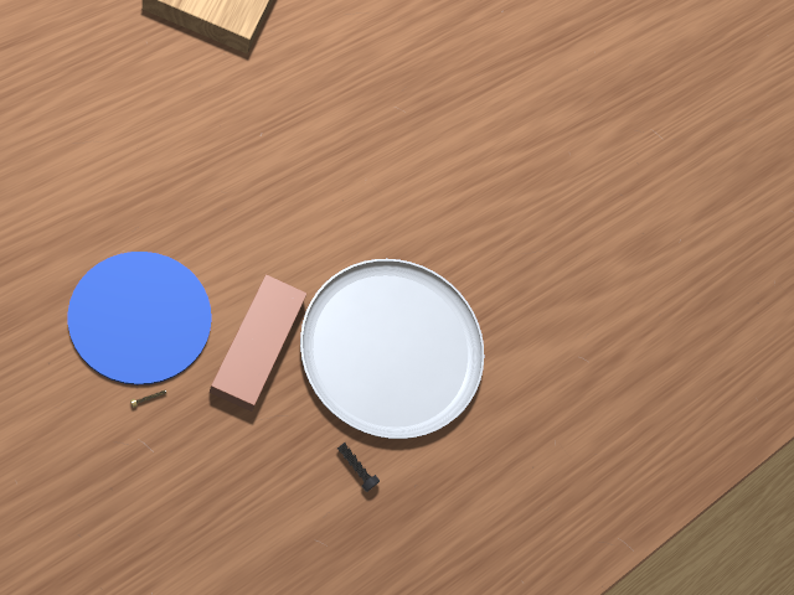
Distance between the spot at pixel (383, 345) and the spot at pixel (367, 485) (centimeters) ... 10.5
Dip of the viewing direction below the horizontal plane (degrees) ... 66
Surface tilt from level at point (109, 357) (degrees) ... 0
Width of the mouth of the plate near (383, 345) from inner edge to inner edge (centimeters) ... 13.1
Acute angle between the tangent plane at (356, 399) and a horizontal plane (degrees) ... 0
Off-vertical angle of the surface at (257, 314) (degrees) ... 90
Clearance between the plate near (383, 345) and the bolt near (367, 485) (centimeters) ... 1.1
